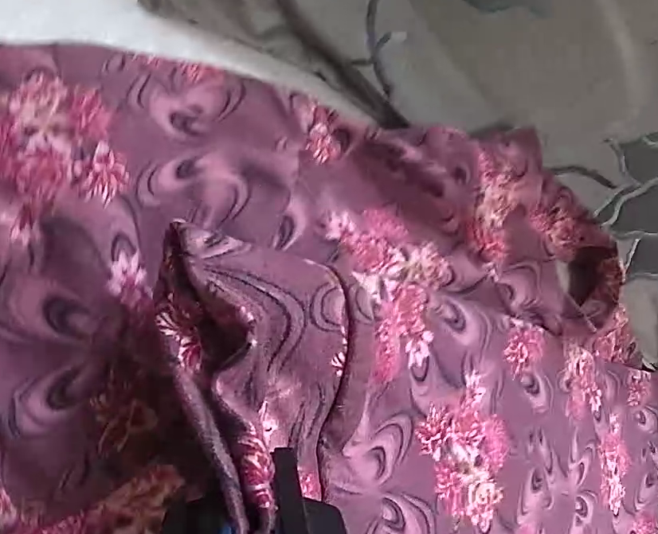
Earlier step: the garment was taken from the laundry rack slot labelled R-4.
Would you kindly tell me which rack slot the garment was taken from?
The garment was taken from rack slot R-4.

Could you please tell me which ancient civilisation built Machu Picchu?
Machu Picchu was built by the Inca civilisation.

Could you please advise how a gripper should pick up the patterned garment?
Pinch a raised fold gently and lift slowly so the fabric doesn't snag or slip.

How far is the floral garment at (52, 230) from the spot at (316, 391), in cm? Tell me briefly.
Approximately 10.5 cm.

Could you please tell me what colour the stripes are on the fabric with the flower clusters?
It has swirls, not stripes.

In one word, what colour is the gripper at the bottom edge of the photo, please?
Black

